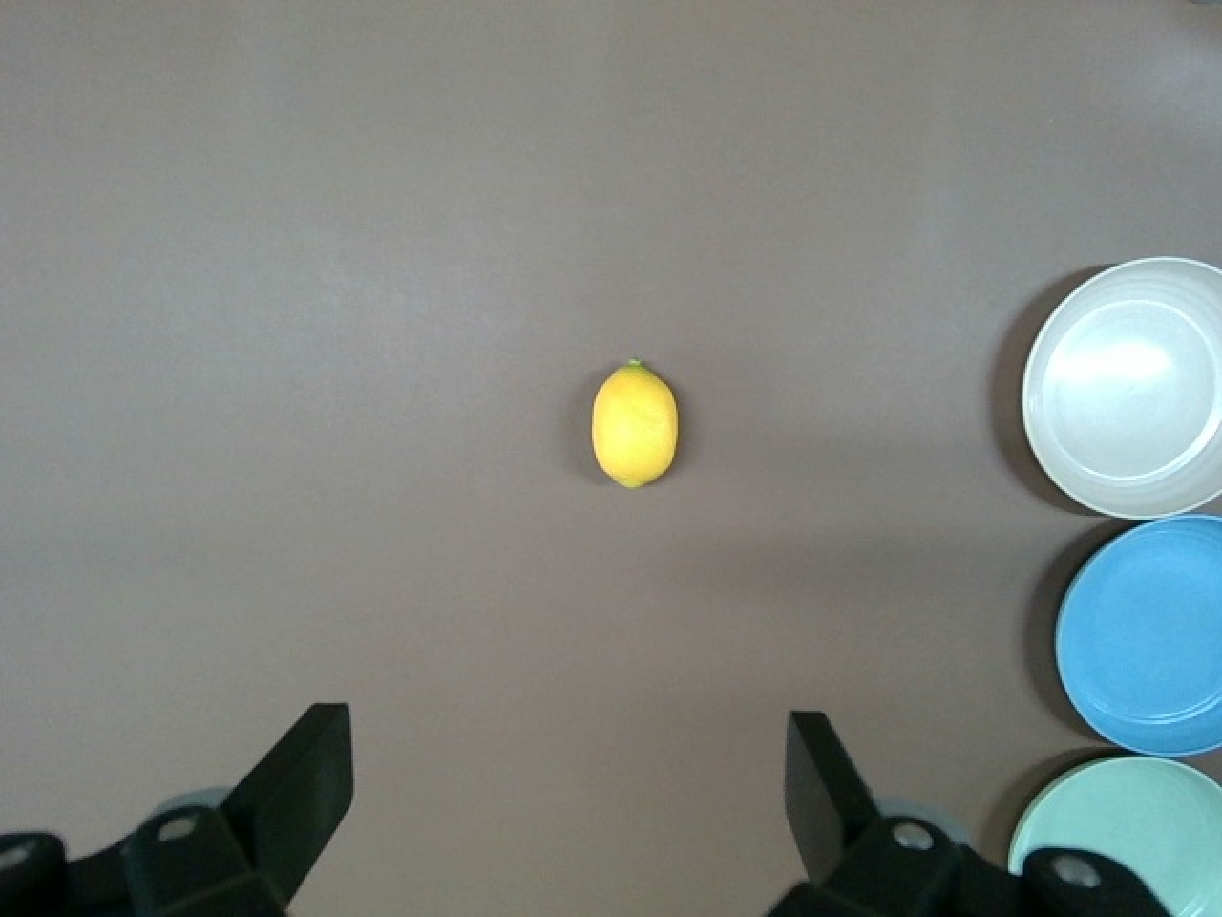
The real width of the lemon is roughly 6 cm.
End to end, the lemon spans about 9 cm.
